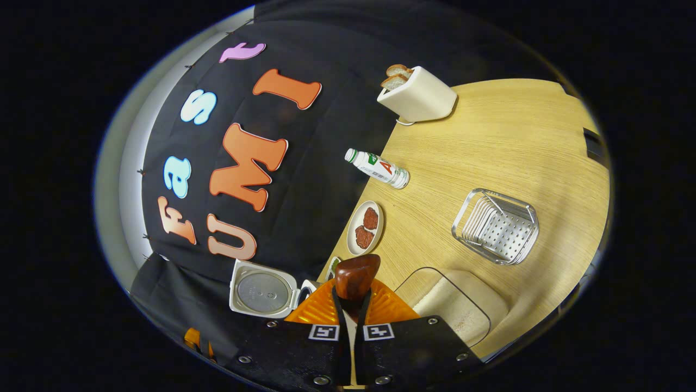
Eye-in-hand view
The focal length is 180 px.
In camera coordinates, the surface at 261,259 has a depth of eighty-four centimetres.
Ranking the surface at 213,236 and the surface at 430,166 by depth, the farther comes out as the surface at 213,236.
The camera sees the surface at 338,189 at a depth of seventy-nine centimetres.
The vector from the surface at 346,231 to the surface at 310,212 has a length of nineteen centimetres.
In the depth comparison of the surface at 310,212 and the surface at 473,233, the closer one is the surface at 473,233.
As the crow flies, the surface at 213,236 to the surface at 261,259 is thirty-two centimetres.
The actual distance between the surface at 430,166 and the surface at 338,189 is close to forty-seven centimetres.
